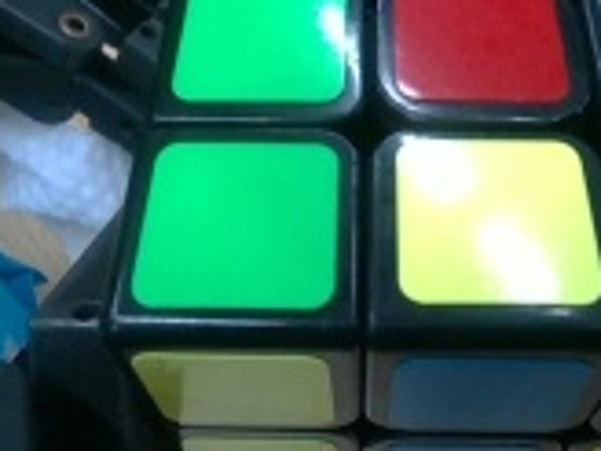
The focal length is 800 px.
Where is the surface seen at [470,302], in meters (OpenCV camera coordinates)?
(0.013, 0.006, 0.061)

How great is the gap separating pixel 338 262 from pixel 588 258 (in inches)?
0.79

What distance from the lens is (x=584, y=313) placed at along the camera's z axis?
0.198 feet

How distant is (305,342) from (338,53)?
0.028 metres

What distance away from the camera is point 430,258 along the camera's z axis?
0.063 m

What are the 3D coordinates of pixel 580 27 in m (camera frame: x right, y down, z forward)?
(0.028, -0.019, 0.076)

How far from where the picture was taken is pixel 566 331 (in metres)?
0.060

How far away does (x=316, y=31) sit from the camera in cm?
7.5

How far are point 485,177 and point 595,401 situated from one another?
0.022 meters

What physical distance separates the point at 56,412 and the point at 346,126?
1.41 inches

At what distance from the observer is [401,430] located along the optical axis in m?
0.075

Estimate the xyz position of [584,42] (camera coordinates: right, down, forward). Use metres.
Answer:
(0.028, -0.018, 0.075)

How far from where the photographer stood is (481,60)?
0.240 feet

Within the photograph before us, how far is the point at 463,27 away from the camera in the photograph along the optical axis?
7.5 cm

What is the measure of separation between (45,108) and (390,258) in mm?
87

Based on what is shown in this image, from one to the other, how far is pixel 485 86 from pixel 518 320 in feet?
0.076

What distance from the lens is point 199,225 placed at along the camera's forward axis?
0.216ft

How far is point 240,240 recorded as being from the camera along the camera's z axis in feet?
0.213
